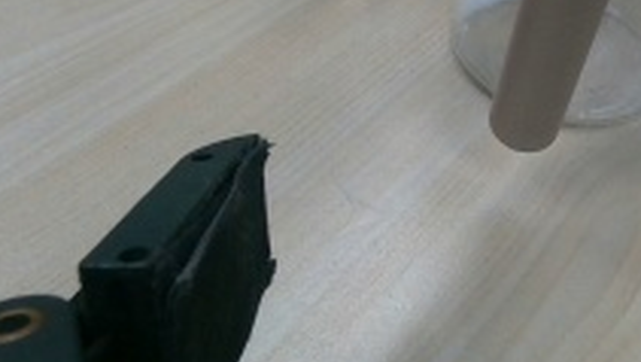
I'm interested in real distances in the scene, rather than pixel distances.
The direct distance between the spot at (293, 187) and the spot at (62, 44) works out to 0.09 metres.
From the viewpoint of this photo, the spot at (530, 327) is 0.16 metres away.
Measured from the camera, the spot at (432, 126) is 0.20 metres away.
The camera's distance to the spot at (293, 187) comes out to 0.18 metres.
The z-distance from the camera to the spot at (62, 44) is 0.22 metres.
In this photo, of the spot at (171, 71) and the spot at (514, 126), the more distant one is the spot at (171, 71).
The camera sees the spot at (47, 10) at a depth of 0.23 metres.
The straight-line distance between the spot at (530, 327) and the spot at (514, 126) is 0.05 metres.
